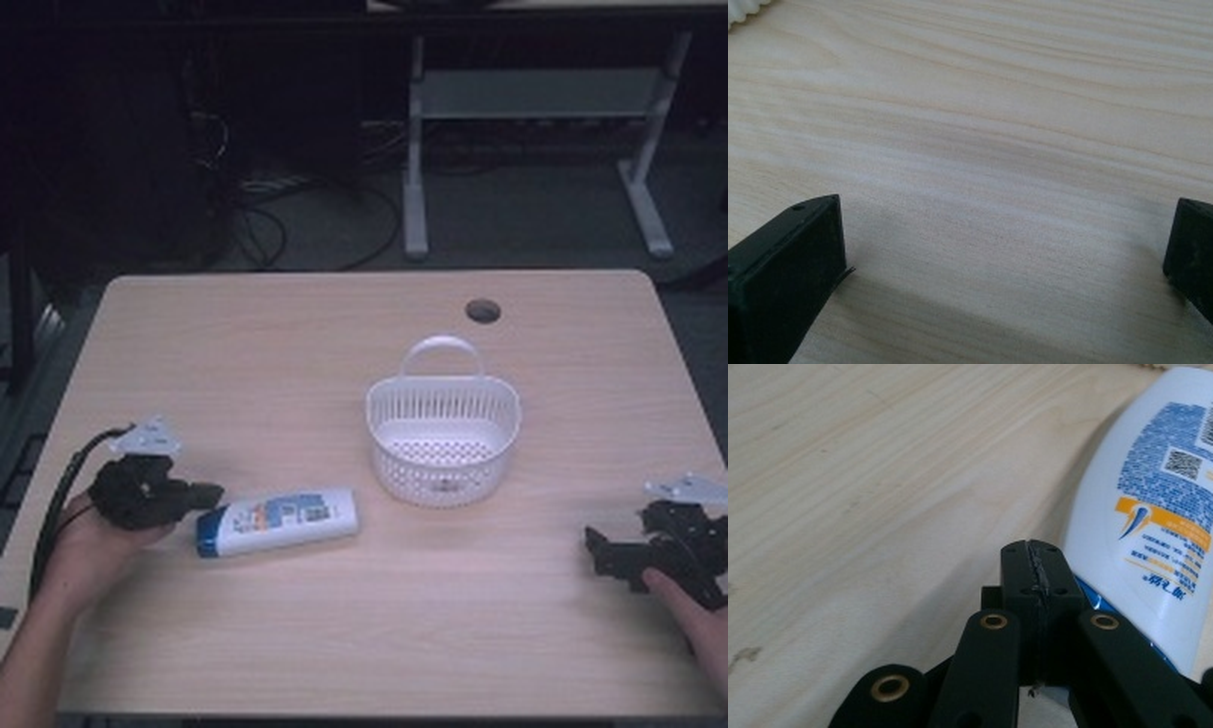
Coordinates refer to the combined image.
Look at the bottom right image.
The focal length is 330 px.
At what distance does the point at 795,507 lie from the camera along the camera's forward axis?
0.483ft

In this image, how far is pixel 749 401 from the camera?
6.71 inches

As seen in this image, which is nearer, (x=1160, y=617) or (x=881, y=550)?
(x=1160, y=617)

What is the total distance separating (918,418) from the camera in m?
0.17

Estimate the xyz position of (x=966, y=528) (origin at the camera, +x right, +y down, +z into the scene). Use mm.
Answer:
(-1, -8, 147)

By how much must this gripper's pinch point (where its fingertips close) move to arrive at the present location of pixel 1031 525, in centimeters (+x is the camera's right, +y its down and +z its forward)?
(0.9, -1.7, 3.7)

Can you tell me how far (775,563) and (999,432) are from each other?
0.12m

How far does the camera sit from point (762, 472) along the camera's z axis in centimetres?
15.4

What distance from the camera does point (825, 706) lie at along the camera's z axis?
4.57 inches

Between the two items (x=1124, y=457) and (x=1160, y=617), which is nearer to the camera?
(x=1160, y=617)

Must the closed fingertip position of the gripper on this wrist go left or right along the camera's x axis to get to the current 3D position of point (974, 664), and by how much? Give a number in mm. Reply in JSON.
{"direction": "left", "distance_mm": 19}

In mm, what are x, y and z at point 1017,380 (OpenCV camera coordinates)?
(28, -97, 189)

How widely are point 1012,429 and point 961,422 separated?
26 millimetres

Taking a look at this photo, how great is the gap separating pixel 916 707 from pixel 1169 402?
16.1cm

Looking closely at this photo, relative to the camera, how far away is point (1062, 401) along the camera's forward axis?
184 mm

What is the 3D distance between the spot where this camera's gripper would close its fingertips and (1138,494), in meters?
0.05

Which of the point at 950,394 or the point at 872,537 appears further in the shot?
the point at 950,394

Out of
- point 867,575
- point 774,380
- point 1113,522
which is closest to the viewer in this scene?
point 1113,522

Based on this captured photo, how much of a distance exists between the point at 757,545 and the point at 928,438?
0.289 ft

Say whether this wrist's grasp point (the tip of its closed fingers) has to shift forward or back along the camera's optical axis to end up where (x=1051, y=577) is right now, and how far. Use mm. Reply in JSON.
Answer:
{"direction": "back", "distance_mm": 28}

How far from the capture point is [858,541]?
0.14m

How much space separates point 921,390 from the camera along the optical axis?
0.593 ft

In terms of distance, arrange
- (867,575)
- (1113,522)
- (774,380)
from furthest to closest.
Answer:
(774,380), (867,575), (1113,522)

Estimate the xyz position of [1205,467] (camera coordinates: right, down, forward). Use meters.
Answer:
(0.094, -0.031, 0.122)

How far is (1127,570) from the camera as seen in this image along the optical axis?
106mm

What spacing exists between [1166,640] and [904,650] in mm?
91

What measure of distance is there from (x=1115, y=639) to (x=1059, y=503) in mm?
101
